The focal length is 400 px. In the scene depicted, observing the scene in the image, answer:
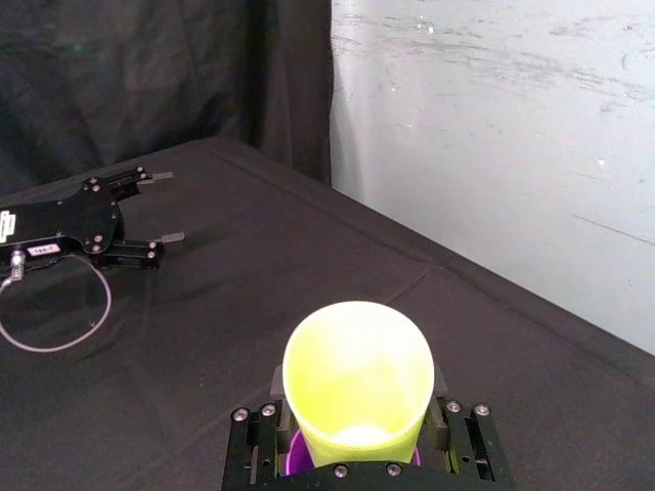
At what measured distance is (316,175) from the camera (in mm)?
858

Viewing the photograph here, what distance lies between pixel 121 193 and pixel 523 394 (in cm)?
39.1

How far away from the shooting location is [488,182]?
69.6 centimetres

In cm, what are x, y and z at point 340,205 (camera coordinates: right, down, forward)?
(1.2, -6.6, 57.2)

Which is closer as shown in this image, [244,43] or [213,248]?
[213,248]

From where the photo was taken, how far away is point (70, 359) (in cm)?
37.1

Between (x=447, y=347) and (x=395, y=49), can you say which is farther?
(x=395, y=49)

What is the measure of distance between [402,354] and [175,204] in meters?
0.52

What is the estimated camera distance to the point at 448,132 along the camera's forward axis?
723 mm

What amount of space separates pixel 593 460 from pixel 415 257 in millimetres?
250

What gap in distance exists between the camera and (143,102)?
0.70m

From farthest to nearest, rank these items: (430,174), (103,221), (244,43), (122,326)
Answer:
(430,174) > (244,43) > (122,326) > (103,221)

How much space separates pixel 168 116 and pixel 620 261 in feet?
2.55

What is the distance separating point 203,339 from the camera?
38.4 cm

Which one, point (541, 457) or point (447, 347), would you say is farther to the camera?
point (447, 347)

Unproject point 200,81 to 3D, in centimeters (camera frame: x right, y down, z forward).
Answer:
(-23.7, -30.7, 72.1)

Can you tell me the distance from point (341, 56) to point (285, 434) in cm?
86.5

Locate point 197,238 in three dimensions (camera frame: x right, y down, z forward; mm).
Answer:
(-175, -17, 524)

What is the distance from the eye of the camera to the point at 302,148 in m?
0.86

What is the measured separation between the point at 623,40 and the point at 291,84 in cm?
54.2

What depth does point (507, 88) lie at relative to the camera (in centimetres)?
60.5

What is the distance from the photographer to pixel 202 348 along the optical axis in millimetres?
374

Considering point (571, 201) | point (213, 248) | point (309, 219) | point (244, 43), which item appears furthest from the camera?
point (244, 43)
